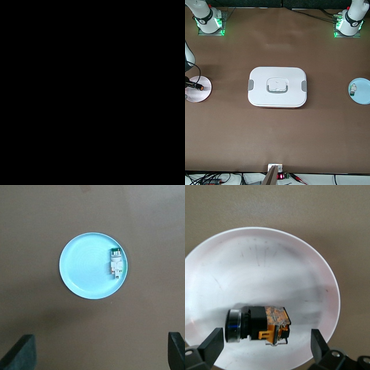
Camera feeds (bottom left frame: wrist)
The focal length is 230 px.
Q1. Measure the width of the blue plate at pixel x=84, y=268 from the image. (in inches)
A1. approx. 7.4 inches

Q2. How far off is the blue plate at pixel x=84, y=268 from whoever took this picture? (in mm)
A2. approx. 625 millimetres

